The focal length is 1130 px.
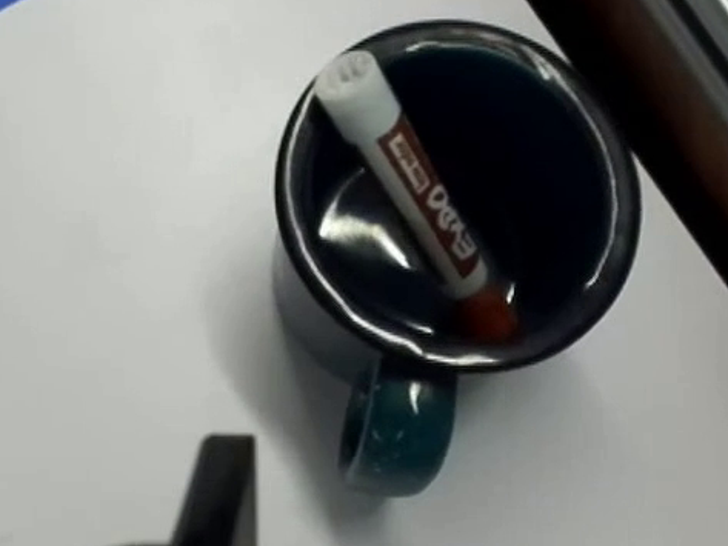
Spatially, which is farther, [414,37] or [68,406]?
[68,406]

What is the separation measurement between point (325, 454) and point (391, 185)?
107 mm

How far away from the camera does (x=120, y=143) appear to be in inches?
15.86

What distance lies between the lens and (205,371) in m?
0.386

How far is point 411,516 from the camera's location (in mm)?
383

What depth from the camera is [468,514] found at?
1.265 feet

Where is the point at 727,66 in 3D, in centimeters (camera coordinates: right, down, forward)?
(12.4, -7.0, 39.6)

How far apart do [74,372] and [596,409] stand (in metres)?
0.183

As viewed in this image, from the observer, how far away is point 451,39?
0.328 metres

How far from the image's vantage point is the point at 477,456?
0.391 meters

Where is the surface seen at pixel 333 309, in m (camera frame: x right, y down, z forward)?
(-0.008, 0.010, 0.306)

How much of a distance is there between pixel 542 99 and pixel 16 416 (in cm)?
19.9

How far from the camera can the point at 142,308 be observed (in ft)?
1.275

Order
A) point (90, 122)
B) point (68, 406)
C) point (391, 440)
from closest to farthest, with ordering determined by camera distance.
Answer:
point (391, 440)
point (68, 406)
point (90, 122)

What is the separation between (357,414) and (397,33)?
0.120 metres

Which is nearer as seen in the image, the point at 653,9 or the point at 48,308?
the point at 48,308

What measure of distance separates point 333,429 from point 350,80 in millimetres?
129

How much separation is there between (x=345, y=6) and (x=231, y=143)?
2.72 inches

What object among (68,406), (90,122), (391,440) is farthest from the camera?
(90,122)

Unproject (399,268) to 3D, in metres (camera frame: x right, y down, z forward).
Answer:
(0.011, -0.001, 0.367)

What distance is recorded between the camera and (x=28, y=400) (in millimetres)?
376

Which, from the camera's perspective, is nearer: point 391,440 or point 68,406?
point 391,440

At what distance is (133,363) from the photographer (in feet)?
1.258
